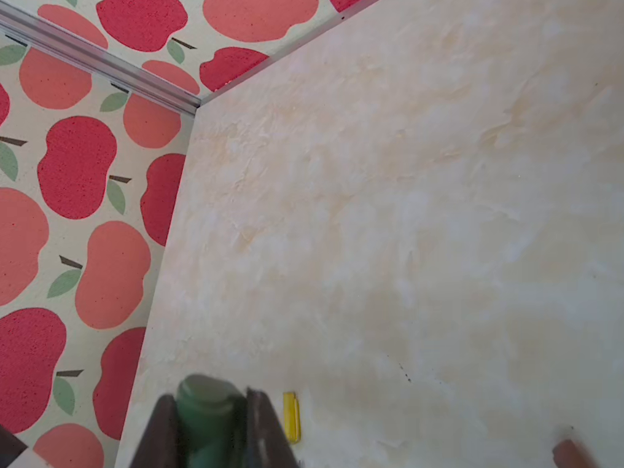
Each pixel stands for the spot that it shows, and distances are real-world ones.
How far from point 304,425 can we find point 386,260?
0.162m

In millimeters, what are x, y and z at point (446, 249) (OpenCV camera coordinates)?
(97, 8, 357)

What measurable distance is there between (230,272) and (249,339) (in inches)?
3.89

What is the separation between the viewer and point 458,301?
34.1 centimetres

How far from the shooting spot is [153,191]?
794 millimetres

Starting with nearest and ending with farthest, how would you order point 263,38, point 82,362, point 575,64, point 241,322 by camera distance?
point 575,64
point 241,322
point 263,38
point 82,362

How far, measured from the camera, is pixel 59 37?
2.083 ft

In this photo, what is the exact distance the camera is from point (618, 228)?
28.9 centimetres

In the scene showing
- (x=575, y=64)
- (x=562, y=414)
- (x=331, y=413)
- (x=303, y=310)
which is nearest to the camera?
(x=562, y=414)

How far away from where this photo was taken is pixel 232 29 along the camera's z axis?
609 mm

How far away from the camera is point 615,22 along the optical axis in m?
0.313

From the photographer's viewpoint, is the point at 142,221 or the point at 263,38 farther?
the point at 142,221

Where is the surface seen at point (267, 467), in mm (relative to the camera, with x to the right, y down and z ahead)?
(-9, 38, 78)

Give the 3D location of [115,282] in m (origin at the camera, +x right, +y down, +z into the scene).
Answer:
(-0.374, 0.089, 0.732)

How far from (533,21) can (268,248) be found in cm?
32.0

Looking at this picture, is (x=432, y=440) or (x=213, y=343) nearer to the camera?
(x=432, y=440)

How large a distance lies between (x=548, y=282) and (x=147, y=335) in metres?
0.599

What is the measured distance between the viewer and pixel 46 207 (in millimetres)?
644

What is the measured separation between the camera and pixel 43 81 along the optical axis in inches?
25.22

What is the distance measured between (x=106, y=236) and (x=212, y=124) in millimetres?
284

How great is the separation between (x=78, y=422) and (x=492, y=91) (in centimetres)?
76.4

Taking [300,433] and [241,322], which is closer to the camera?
[300,433]

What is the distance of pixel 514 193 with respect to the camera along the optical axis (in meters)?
0.332
